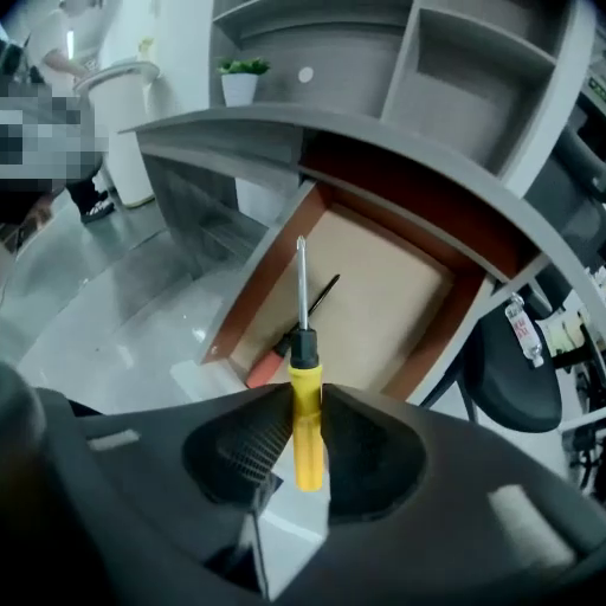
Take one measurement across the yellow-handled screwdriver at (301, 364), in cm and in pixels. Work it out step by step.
Physical span: about 1.9 cm
Opposite edges: (289, 364), (320, 364)
Span in pixels = 320 - 289 = 31 px
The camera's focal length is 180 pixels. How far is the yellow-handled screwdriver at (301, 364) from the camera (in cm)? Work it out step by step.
Distance = focal length * physical span / span in pixels = 180 * 1.9 / 31 = 11.0 cm
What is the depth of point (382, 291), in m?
0.188
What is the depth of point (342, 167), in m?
0.128
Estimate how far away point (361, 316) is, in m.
0.192
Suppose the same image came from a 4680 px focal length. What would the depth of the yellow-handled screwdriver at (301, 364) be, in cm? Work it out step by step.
Distance = focal length * physical span / span in pixels = 4680 * 1.9 / 31 = 286.8 cm
